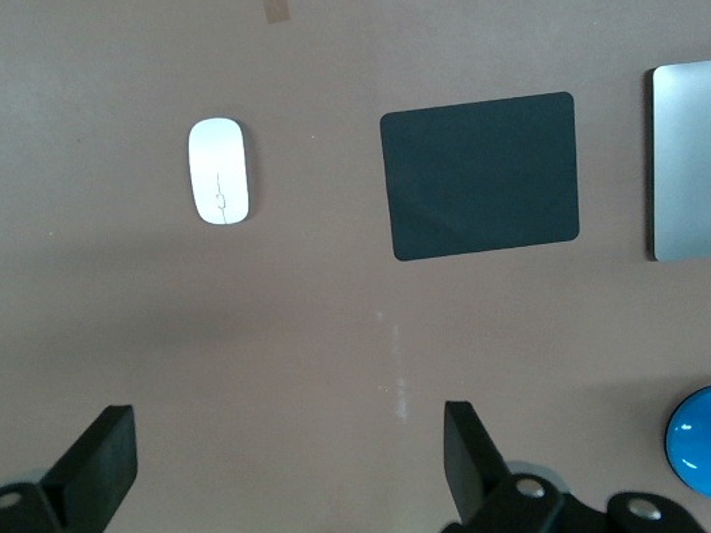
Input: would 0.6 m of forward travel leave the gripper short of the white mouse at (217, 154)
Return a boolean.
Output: false
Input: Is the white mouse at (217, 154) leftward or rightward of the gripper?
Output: left
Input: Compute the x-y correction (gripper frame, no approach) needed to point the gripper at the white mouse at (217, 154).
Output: left: 0.103 m, up: 0.091 m
